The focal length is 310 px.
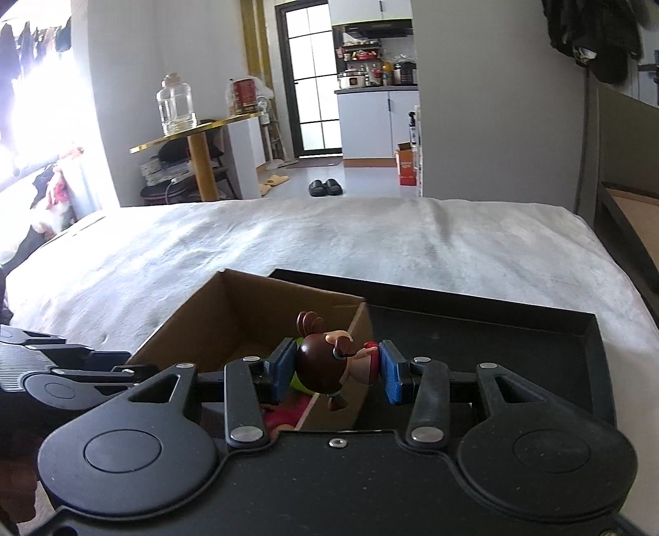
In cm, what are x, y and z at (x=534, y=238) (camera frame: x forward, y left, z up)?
(46.5, -35.1, 5.6)

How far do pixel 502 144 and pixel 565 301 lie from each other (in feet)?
4.11

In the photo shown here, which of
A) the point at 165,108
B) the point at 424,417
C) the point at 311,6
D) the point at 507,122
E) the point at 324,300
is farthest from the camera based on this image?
the point at 311,6

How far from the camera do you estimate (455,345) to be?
0.968ft

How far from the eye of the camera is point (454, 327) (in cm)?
31.5

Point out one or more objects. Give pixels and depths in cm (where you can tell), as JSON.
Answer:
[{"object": "small doll", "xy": [325, 366], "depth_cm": 11.6}, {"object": "black tray", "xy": [494, 330], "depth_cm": 30.2}, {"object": "gold-topped side table", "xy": [199, 131]}, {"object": "glass jar", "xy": [175, 105]}, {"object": "white blanket", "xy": [370, 243], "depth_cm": 52.9}]

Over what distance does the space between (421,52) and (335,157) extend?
202.0cm

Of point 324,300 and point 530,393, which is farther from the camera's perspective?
point 324,300

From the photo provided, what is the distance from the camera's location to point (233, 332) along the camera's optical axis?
0.30 m

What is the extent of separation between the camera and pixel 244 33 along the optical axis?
2.37 m

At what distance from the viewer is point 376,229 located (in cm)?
57.8

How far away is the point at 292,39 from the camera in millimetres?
2558

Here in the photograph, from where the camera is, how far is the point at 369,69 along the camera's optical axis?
94.29 inches

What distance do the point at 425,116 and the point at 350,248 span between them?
1133 mm

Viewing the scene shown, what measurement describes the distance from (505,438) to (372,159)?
2.81 metres

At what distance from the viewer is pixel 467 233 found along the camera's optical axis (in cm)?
51.7

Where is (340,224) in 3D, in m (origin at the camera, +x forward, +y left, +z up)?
(0.612, -0.006, 0.091)

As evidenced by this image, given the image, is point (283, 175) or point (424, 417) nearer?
point (424, 417)
